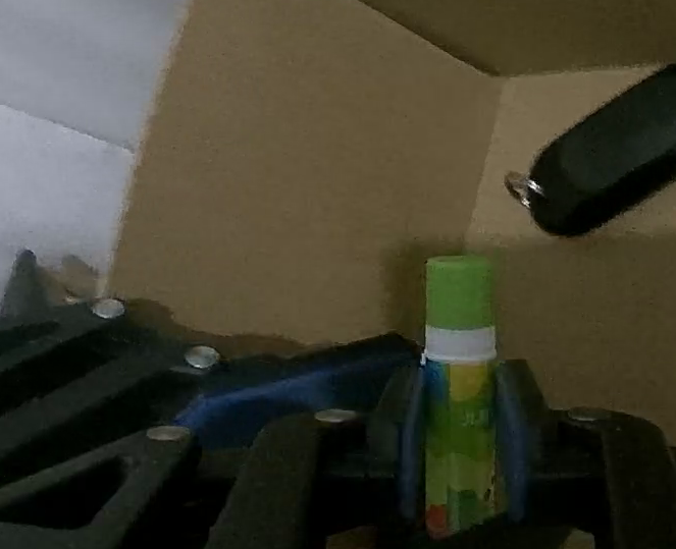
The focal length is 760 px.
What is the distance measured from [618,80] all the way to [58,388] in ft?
0.58

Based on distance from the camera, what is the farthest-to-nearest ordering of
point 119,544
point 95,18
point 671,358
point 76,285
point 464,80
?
point 95,18, point 76,285, point 464,80, point 671,358, point 119,544

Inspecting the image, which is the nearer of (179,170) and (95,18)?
(179,170)

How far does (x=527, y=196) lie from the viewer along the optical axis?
0.22 meters

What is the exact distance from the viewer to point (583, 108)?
221mm

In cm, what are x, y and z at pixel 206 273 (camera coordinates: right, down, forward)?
(-3.5, 0.0, 20.0)

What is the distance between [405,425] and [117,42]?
108.4 cm

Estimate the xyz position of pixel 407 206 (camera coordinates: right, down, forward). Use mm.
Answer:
(21, -21, 235)

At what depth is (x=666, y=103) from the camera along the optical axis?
7.23 inches

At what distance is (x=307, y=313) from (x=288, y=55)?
0.239 ft

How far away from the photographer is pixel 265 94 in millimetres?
203

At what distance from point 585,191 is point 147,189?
0.383 ft

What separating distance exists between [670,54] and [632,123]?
2.5 centimetres

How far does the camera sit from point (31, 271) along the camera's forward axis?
87.1cm

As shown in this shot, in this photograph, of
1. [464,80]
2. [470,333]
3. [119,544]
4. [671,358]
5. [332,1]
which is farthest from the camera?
[464,80]

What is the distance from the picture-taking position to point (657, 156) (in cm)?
18.4

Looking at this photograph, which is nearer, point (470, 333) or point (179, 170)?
point (470, 333)

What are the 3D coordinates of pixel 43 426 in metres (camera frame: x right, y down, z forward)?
(-0.061, 0.031, 0.146)

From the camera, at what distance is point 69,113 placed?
41.82 inches

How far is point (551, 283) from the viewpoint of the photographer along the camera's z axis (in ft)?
0.73

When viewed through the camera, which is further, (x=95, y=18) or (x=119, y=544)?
(x=95, y=18)

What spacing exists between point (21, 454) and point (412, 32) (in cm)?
16.8

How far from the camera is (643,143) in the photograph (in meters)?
0.19
